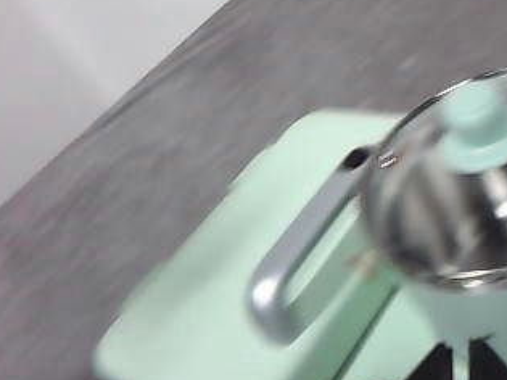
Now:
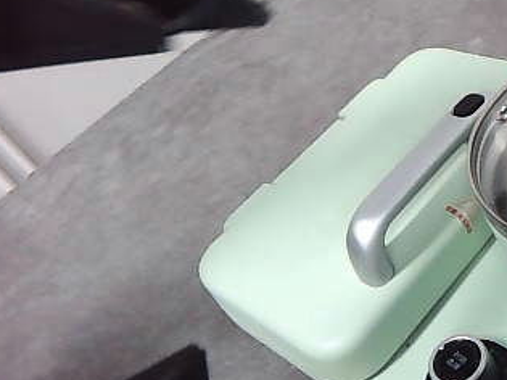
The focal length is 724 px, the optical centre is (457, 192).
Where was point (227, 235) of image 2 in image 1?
[123, 321]
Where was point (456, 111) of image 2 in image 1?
[344, 166]
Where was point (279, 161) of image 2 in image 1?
[176, 243]
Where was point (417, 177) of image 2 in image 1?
[314, 233]
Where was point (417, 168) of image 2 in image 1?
[313, 224]
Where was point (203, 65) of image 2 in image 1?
[88, 157]
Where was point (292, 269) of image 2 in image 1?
[195, 344]
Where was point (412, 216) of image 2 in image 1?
[314, 272]
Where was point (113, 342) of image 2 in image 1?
out of view
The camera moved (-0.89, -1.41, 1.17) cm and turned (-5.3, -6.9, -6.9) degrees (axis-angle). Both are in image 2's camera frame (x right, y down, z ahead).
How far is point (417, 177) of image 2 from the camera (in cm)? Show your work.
Same point in image 1: (314, 233)
Lens distortion: small
With the camera's turn undone = (314, 233) rotated by (5.3, 6.9, 6.9) degrees = (403, 154)
Disparity in y = 154 - 177 = -23 px
Pixels from centre = 154 - 192 = -38 px
Depth = (focal length * move down - pixels from centre * move ahead) / disparity = (724 * (-1.41) - (-38) * 1.17) / (-23) = (-1020.84 - (-44.46)) / (-23) = -976.38 / (-23) = 42.5 cm
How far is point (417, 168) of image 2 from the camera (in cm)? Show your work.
Same point in image 1: (313, 224)
Lens distortion: small
With the camera's turn undone = (313, 224) rotated by (5.3, 6.9, 6.9) degrees = (403, 145)
Disparity in y = 145 - 168 = -23 px
Pixels from centre = 145 - 192 = -47 px
Depth = (focal length * move down - pixels from centre * move ahead) / disparity = (724 * (-1.41) - (-47) * 1.17) / (-23) = (-1020.84 - (-54.99)) / (-23) = -965.85 / (-23) = 42.0 cm
